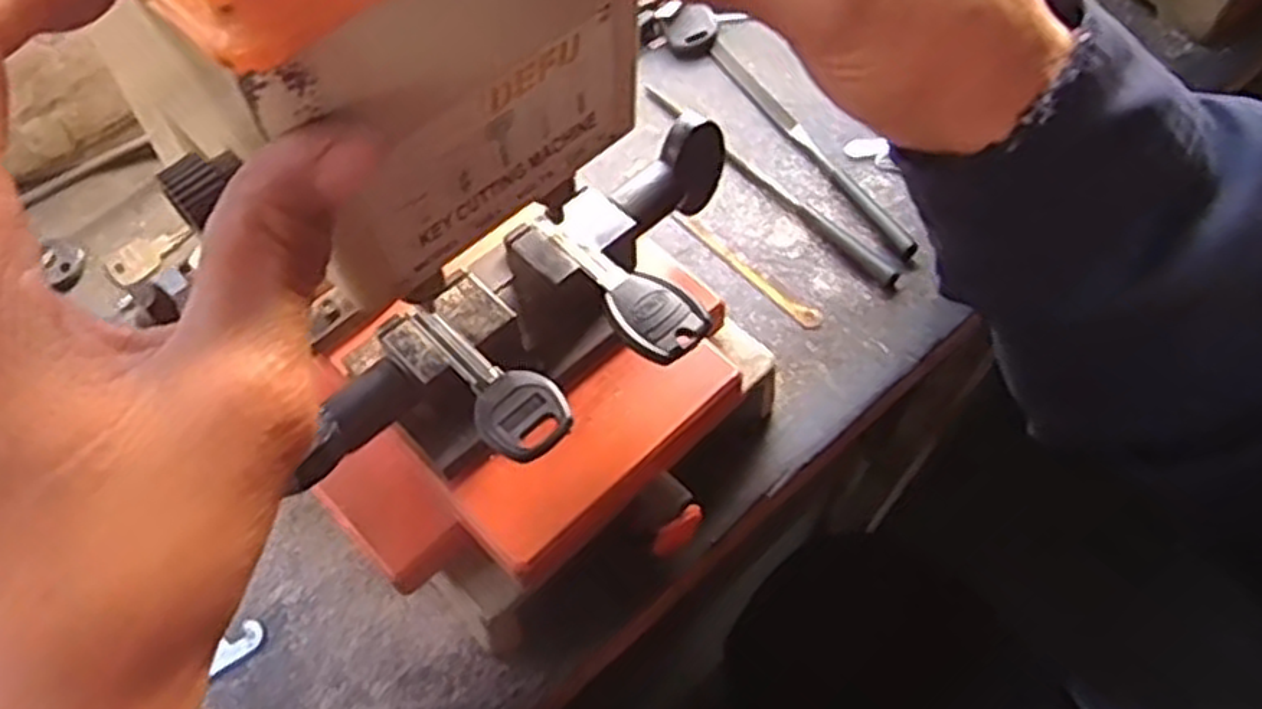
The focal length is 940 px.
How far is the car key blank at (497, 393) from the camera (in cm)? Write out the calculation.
Edges: (412, 321), (572, 416)
Physical size ≈ 5.8 cm
Apparent size = √((572 - 412)² + (416 - 321)²) = 186 px
Distance from the camera = focal length × physical size / apparent size = 940 × 5.8 / 186 = 29.3 cm
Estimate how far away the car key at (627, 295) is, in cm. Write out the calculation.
Edges: (534, 223), (698, 345)
Physical size ≈ 6.8 cm
Apparent size = √((698 - 534)² + (345 - 223)²) = 204 px
Distance from the camera = focal length × physical size / apparent size = 940 × 6.8 / 204 = 31.3 cm
